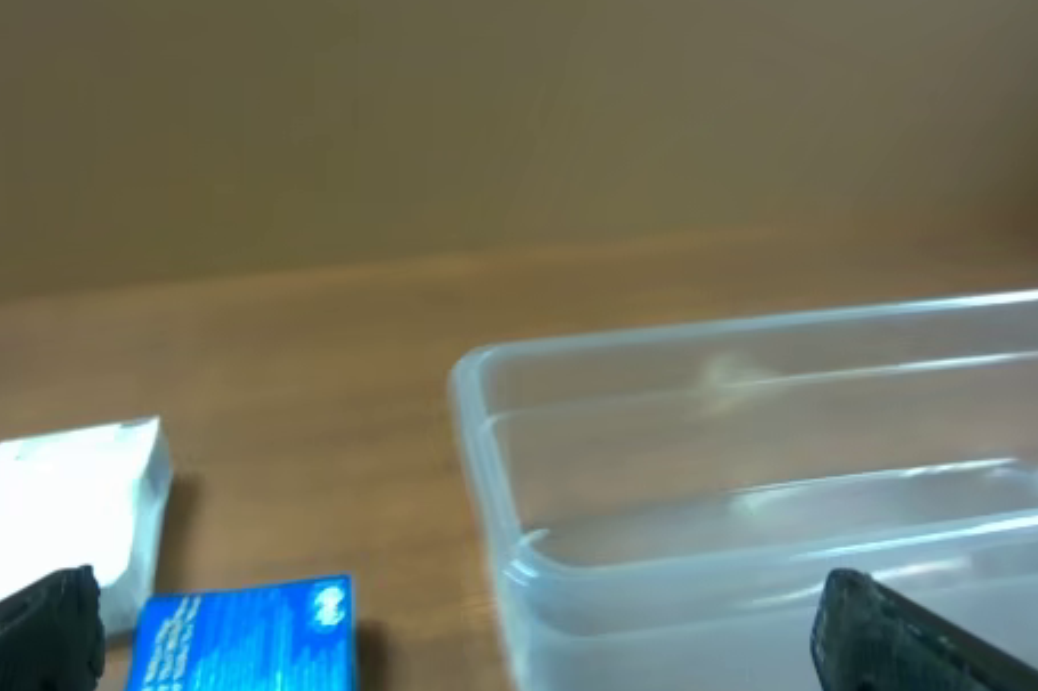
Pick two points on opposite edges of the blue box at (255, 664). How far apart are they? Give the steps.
Actual size ~ 7.9 cm
Opposite edges: (133, 664), (354, 664)
Size in pixels = 354 - 133 = 221 px
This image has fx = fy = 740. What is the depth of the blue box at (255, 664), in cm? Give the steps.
Depth = focal length * actual size / size in pixels = 740 * 7.9 / 221 = 26.5 cm
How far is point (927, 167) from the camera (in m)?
0.68
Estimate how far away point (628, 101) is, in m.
0.60
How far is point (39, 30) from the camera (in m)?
0.51
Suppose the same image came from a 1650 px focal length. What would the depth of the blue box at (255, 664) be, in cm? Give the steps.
Depth = focal length * actual size / size in pixels = 1650 * 7.9 / 221 = 59.0 cm
